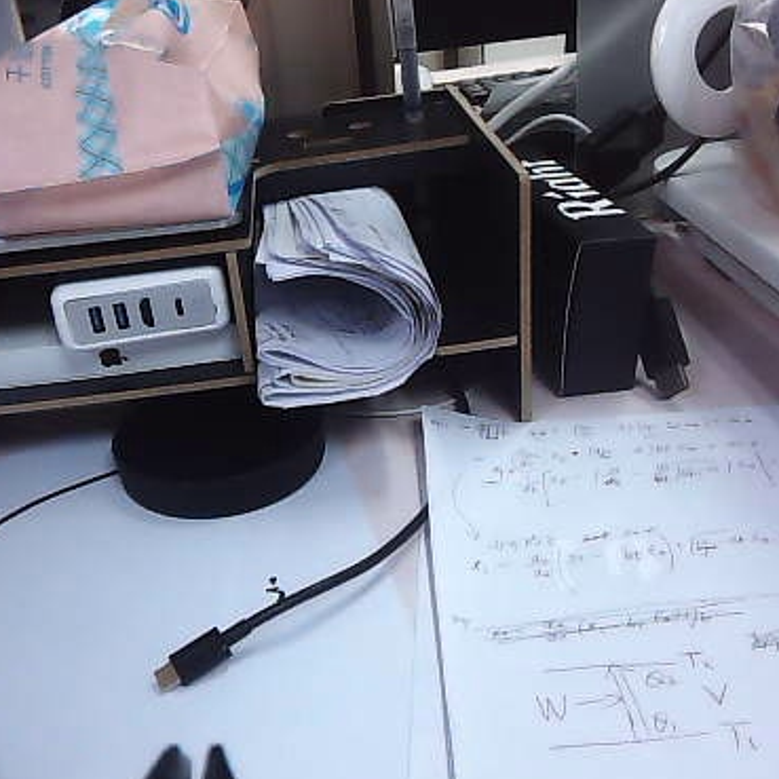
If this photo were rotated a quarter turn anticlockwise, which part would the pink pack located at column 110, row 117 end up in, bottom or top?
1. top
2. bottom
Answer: 2. bottom
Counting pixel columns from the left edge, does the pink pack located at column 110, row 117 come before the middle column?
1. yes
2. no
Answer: 1. yes
